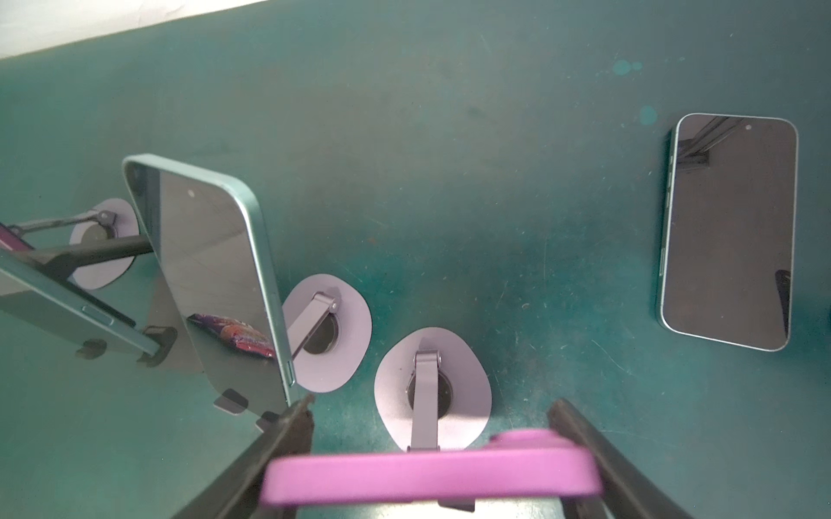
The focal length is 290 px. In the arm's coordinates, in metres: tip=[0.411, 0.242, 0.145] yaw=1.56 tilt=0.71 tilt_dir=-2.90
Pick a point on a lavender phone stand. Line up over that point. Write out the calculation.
Lavender phone stand: at (468, 382)
Spot straight below the gripper: (427, 416)
Error right in the image ≈ 0.003 m
Error up in the image ≈ -0.012 m (measured parallel to the ground, though from here the point appears above the landing spot)
Image right, in the arm's axes = (cos(yaw), sin(yaw)) = (cos(1.56), sin(1.56)) = (0.011, 1.000)
Image up, in the arm's axes = (-sin(yaw), cos(yaw)) = (-1.000, 0.011)
Move = error right × image right + error up × image up = 0.003 × (0.011, 1.000) + (-0.012) × (-1.000, 0.011) = (0.012, 0.003) m
Goal = tip + move = (0.411, 0.242) + (0.012, 0.003) = (0.423, 0.245) m
Length of the move = √(0.012² + 0.003²) = 0.012 m
Already lined up (within 0.02 m)? 0.012 < 0.02, so yes
